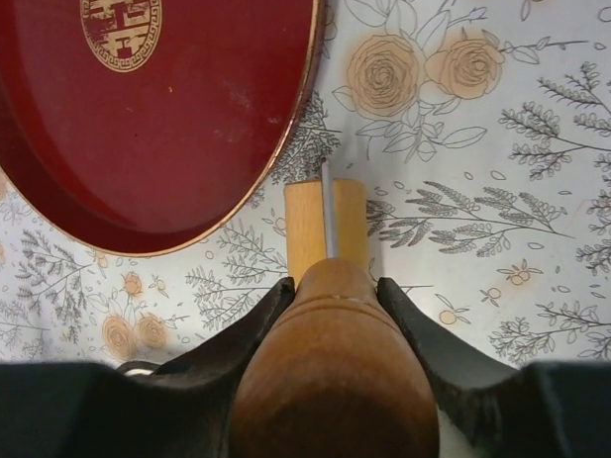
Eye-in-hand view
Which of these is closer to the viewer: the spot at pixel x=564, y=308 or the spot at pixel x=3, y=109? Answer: The spot at pixel x=564, y=308.
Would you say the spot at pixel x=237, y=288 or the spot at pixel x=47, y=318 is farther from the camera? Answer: The spot at pixel x=47, y=318.
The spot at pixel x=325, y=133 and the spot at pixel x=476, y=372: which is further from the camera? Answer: The spot at pixel x=325, y=133.
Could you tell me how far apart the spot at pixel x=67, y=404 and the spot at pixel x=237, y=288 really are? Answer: 252 mm.
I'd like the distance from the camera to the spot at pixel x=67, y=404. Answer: 33 mm.
